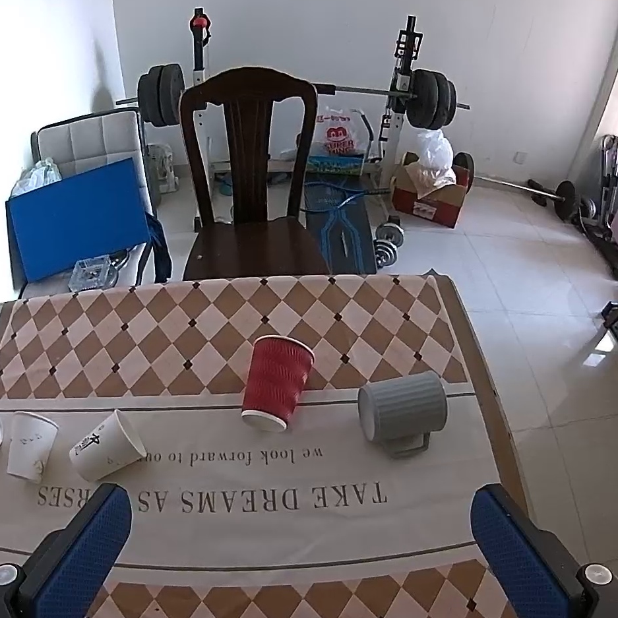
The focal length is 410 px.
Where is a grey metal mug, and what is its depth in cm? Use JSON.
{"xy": [401, 411], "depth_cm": 50.9}
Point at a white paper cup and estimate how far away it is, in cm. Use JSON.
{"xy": [111, 447], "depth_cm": 47.5}
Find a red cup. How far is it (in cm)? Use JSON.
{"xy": [279, 367], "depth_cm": 54.2}
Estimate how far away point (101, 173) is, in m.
1.082
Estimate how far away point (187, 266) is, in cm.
122.8
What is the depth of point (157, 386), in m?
0.599
